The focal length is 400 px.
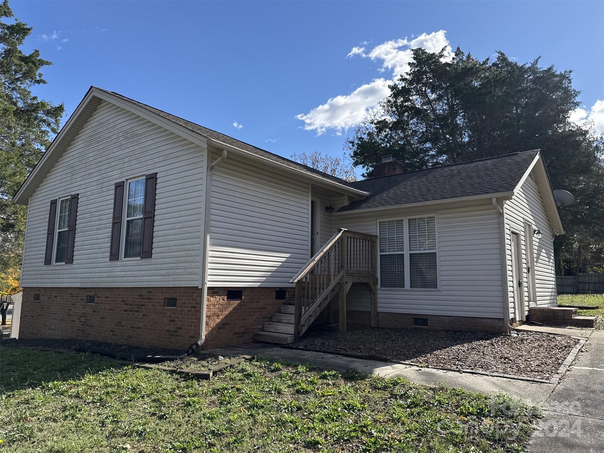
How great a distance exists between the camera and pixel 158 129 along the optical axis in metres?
9.12

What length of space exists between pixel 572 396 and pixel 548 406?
22.9 inches

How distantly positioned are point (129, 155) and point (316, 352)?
6425 mm

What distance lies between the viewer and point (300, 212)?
1012cm

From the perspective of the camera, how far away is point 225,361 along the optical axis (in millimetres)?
6352

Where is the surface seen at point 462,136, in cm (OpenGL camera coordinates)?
(1120, 631, -2816)

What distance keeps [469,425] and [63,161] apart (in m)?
12.4

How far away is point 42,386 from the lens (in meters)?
5.63

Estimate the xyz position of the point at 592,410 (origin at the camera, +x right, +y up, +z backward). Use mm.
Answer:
(2979, -1887, -4125)

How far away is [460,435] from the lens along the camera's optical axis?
3.55 meters

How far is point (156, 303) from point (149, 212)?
197cm

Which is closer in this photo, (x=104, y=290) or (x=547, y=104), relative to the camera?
(x=104, y=290)

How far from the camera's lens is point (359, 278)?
9.80 meters

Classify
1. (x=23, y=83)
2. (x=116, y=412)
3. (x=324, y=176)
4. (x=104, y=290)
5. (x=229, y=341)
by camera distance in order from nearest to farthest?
(x=116, y=412), (x=229, y=341), (x=104, y=290), (x=324, y=176), (x=23, y=83)

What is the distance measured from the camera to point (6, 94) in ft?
78.0

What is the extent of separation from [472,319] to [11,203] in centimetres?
2212

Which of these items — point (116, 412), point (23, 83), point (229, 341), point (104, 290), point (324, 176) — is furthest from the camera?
point (23, 83)

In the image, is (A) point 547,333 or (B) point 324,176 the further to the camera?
(B) point 324,176

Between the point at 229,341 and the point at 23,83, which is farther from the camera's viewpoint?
the point at 23,83

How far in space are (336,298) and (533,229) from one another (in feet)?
21.1

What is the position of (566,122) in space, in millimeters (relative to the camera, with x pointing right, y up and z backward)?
(17176, 6775, -26141)

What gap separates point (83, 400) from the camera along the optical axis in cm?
493

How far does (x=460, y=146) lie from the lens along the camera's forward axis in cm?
2769
